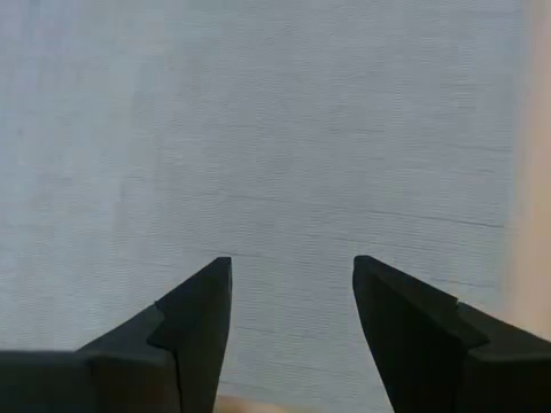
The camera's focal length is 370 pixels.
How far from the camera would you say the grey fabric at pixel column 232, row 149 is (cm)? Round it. 16 centimetres
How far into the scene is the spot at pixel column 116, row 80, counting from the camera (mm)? 170 millimetres
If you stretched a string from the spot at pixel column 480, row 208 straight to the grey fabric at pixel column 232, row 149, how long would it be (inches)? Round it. 4 inches
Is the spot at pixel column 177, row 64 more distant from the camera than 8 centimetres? yes
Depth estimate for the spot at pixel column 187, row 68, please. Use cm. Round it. 17 centimetres
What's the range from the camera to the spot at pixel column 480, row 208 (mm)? 155 millimetres
